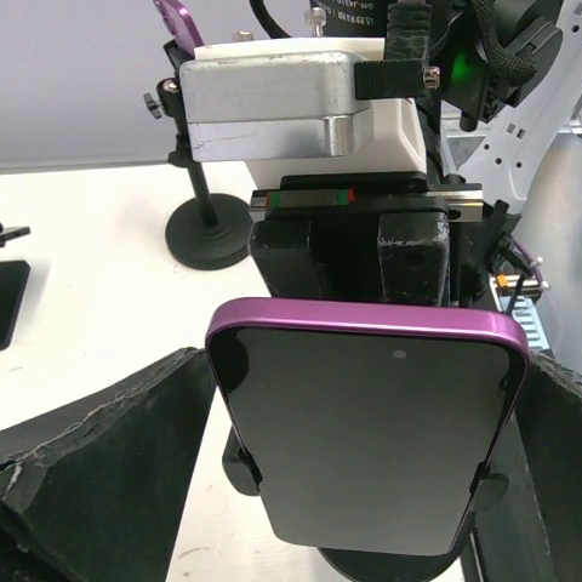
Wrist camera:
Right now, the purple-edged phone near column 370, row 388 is 2.5 cm from the gripper tips.
